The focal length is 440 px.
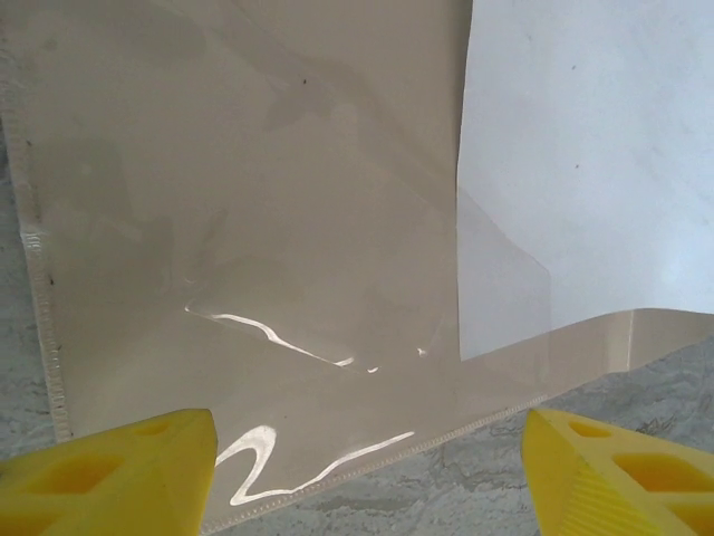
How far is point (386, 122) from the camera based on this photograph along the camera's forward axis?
146 millimetres

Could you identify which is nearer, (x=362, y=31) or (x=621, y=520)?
(x=621, y=520)

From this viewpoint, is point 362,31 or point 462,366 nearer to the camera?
point 362,31

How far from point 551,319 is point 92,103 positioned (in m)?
0.197

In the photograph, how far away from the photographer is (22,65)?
0.319 ft

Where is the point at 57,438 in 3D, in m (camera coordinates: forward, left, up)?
(0.112, 0.079, -0.044)

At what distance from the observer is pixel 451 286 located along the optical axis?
172mm

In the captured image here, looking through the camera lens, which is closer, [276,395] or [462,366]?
[276,395]

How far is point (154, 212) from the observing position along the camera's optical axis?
0.115 m

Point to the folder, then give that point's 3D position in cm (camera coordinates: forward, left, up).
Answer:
(257, 222), at (12.9, 3.1, 1.4)

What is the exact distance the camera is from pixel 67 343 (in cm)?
10.9

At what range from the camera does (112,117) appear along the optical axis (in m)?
0.107

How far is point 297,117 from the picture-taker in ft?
0.428

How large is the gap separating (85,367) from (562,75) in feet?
0.670

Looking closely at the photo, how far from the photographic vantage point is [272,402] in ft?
0.462

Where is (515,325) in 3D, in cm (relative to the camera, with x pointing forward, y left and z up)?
(19.5, -6.8, -2.5)

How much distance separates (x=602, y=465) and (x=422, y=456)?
12.3cm

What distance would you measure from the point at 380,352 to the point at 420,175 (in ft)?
0.213
